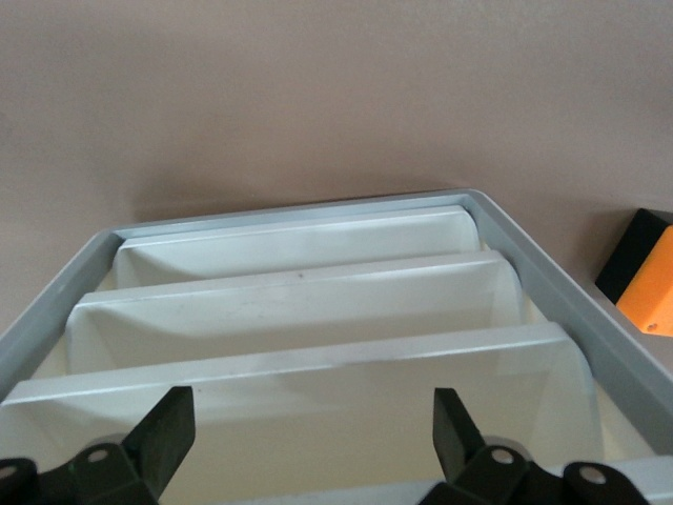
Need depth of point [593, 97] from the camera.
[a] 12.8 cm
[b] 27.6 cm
[b]
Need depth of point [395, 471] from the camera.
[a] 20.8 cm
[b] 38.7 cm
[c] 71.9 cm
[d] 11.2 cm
[a]
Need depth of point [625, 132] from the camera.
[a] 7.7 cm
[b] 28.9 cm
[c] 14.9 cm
[b]
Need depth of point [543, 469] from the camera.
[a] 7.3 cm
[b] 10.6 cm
[b]
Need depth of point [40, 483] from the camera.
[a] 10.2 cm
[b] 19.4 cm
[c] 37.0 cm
[a]
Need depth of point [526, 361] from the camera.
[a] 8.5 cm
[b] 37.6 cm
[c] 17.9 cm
[c]
